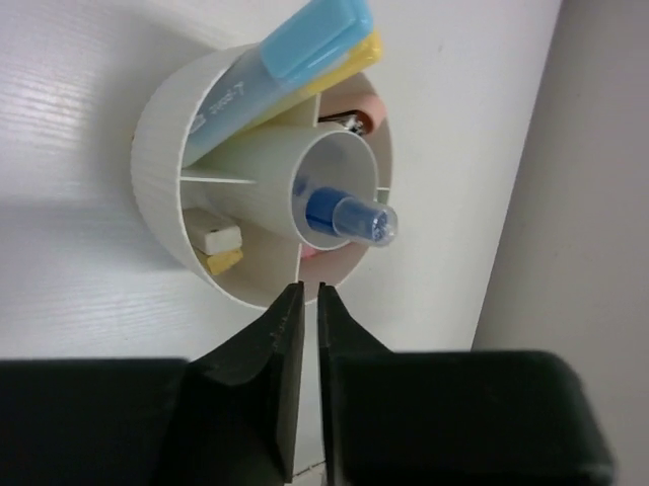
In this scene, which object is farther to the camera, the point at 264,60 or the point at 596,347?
the point at 596,347

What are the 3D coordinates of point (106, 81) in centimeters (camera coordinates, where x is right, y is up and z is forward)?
(-12.4, 9.1, 22.1)

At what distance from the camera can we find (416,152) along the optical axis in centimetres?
42.9

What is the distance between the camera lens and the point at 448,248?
0.530 m

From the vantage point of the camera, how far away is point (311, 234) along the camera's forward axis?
19.7 cm

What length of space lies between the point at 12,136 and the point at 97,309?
0.109m

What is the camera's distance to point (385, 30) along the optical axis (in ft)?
1.160

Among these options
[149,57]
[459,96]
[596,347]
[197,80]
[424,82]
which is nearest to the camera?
[197,80]

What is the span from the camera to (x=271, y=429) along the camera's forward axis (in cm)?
8.3

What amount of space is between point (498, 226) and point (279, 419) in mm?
599

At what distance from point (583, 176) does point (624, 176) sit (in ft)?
0.173

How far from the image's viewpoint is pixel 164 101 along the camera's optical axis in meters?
0.193

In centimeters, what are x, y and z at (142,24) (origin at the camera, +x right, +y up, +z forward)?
(-10.6, 12.5, 22.5)

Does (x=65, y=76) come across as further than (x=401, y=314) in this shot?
No

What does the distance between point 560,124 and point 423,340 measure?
16.66 inches

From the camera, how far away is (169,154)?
17.2 centimetres

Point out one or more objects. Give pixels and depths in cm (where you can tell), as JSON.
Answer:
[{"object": "light blue marker", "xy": [275, 71], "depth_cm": 16.5}, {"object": "yellow block", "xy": [225, 263], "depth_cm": 21.3}, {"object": "clear cap", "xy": [350, 215]}, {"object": "round white plastic organiser", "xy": [163, 152], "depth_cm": 17.6}, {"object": "small white block", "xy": [218, 240], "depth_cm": 20.4}, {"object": "yellow marker", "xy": [355, 63], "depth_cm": 17.9}]

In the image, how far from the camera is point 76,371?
0.033 meters
